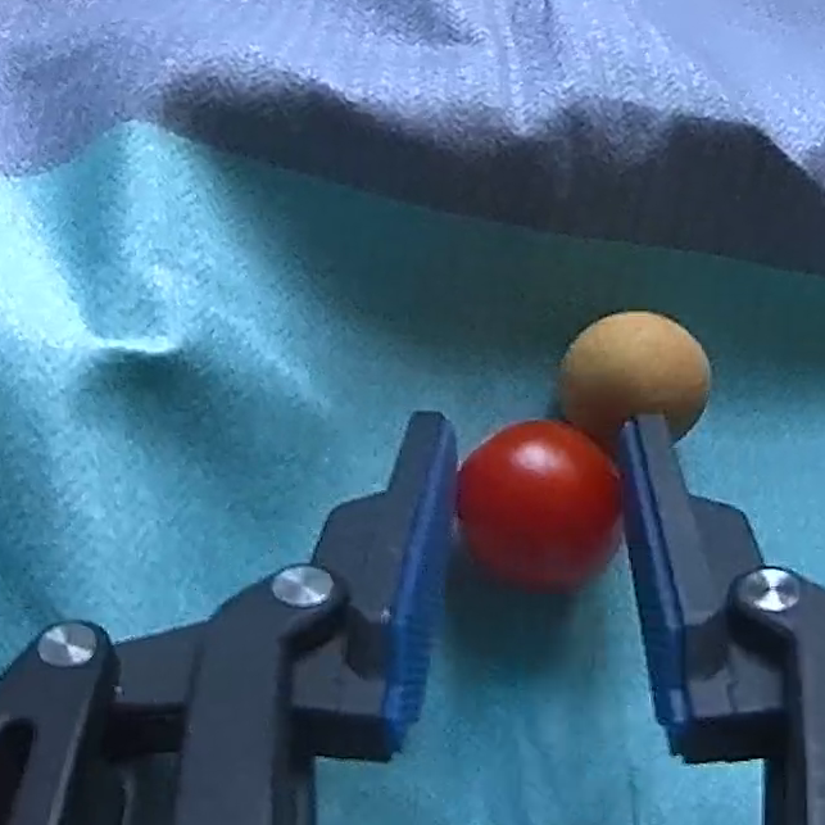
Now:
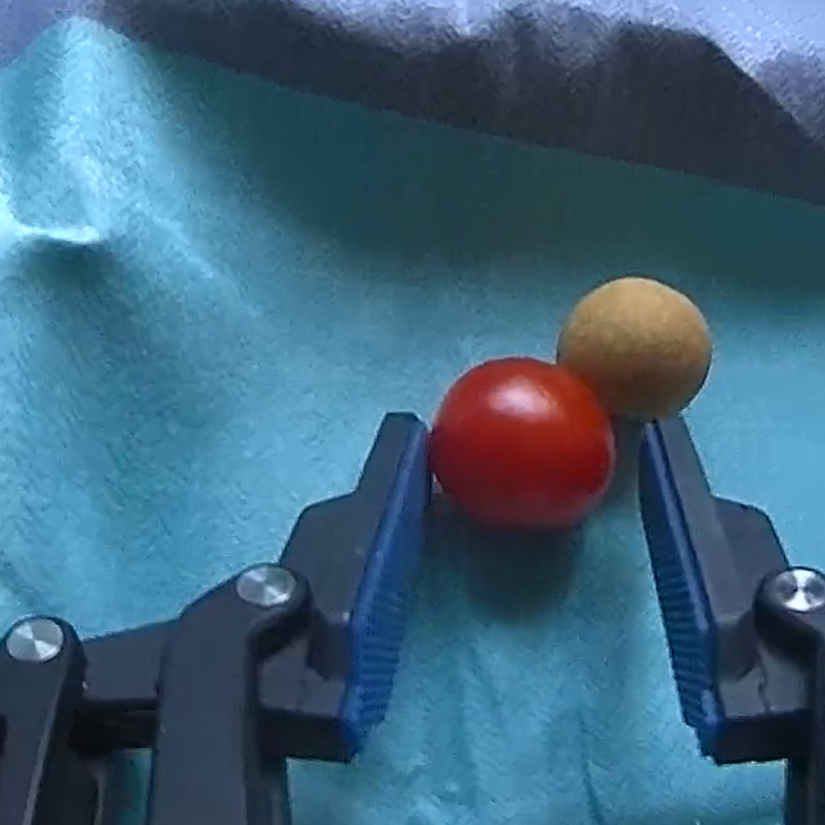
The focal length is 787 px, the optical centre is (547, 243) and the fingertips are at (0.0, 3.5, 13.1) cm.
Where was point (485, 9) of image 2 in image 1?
[541, 107]
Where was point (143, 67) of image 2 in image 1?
[206, 169]
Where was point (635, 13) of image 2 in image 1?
[687, 105]
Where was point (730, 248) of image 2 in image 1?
[779, 328]
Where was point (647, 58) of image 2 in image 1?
[699, 150]
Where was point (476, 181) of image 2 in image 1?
[534, 275]
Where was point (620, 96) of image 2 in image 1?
[672, 189]
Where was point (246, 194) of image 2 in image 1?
[313, 291]
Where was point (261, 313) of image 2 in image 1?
[330, 405]
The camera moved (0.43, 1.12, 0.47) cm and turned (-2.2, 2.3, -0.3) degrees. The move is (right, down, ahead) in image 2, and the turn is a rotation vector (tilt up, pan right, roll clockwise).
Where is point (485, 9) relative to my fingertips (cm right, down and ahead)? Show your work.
Same point in image 1: (541, 107)
Lens distortion: too large to triangulate
Depth by eye ≈ 13.3 cm
Right of the camera ≈ -1.1 cm
Down from the camera ≈ -4.1 cm
From the fingertips = (right, down, depth) - fingertips = (-1.1, -4.1, 13.3) - (0.0, 3.5, 13.1) = (-1.1, -7.6, 0.2) cm
Would the fingertips close on that exact spot? no
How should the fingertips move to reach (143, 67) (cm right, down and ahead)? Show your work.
Same point in image 1: (206, 169)
Lens distortion: too large to triangulate
Depth by eye ≈ 11.1 cm
Right of the camera ≈ -6.4 cm
Down from the camera ≈ -2.8 cm
From the fingertips = (right, down, depth) - fingertips = (-6.4, -2.8, 11.1) - (0.0, 3.5, 13.1) = (-6.4, -6.3, -2.0) cm
Would the fingertips close on that exact spot? no
